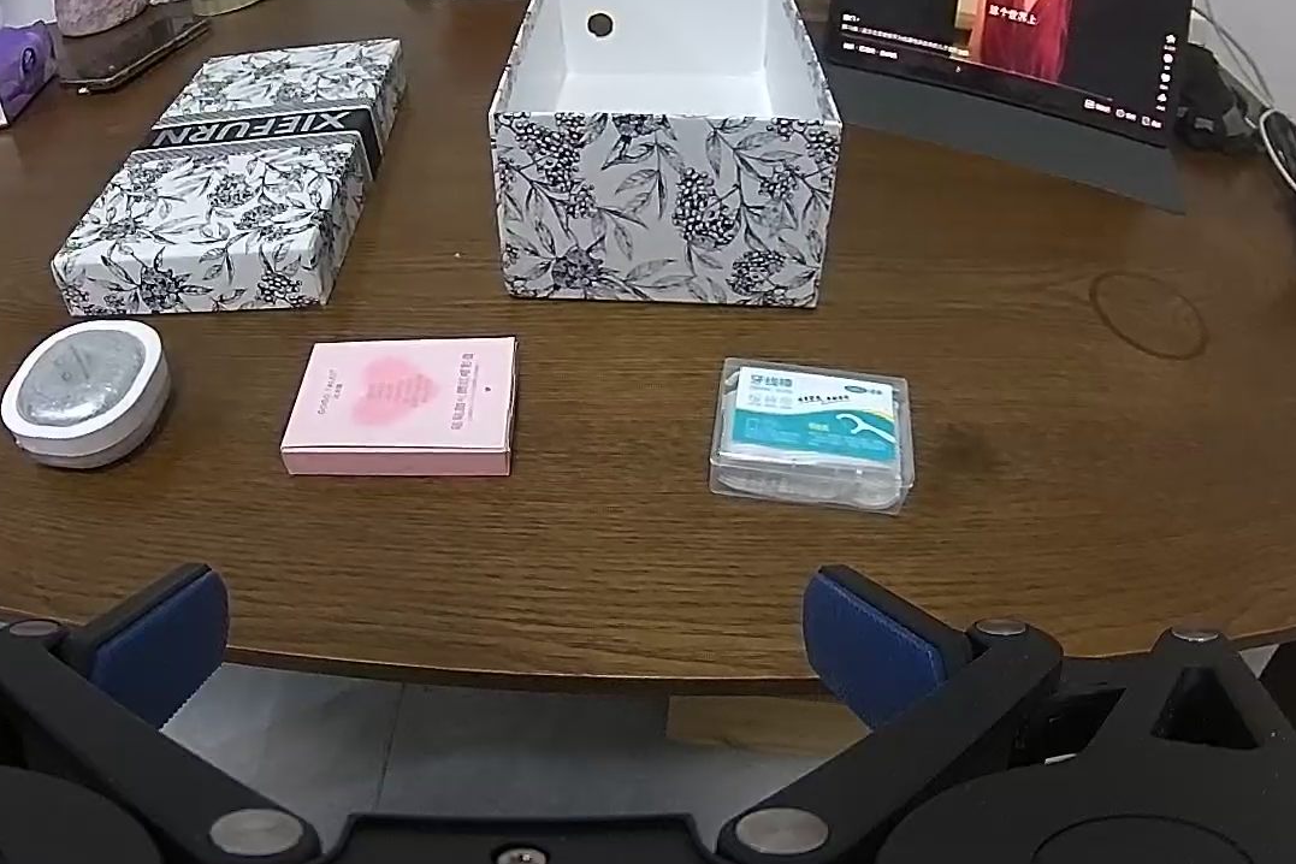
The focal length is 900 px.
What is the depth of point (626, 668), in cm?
28.8
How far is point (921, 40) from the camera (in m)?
0.596
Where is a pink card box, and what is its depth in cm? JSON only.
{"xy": [401, 407], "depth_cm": 36.6}
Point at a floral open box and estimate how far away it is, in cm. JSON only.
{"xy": [666, 202], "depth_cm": 39.1}
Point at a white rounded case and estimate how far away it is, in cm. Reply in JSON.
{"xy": [88, 395], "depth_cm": 36.6}
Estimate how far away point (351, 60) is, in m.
0.608
